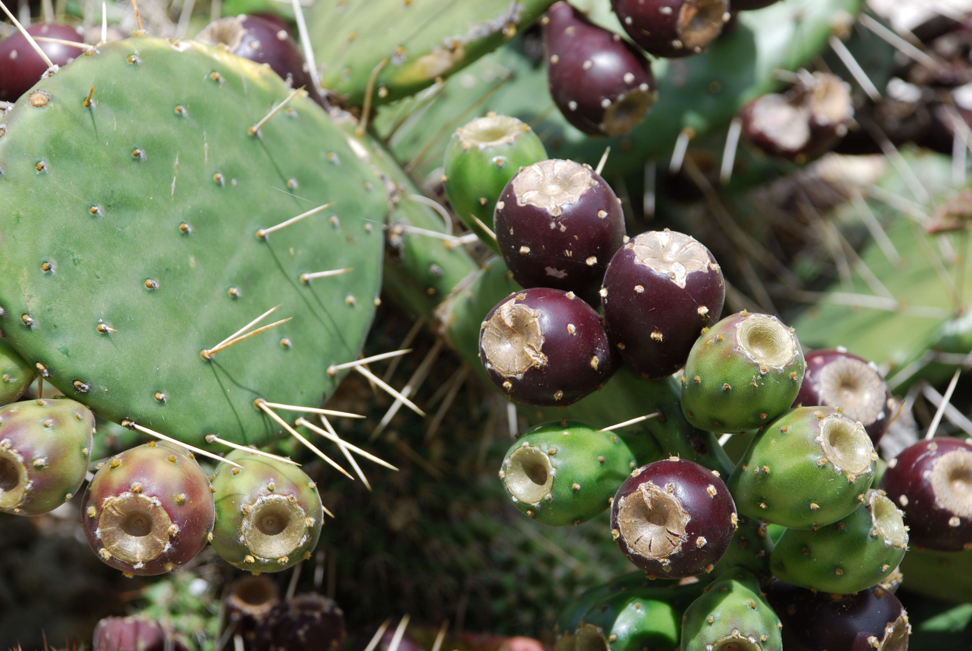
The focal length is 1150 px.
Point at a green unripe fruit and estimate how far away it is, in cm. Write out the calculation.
Location: (804, 469)
Opposite edges: (734, 498), (870, 442)
Span in the image = sqrt((870 - 734)^2 + (498 - 442)^2) = 147 px
Actual span ≈ 4.4 cm
Distance from the camera = focal length * actual span / span in the image = 1150 * 4.4 / 147 = 34.4 cm
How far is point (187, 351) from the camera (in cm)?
38.4
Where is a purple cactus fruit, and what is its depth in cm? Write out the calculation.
Location: (661, 299)
Opposite edges: (644, 375), (676, 232)
Span in the image = sqrt((676 - 644)^2 + (375 - 232)^2) = 147 px
Actual span ≈ 4.6 cm
Distance from the camera = focal length * actual span / span in the image = 1150 * 4.6 / 147 = 36.0 cm
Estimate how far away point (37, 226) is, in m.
0.352
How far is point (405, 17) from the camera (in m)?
0.482
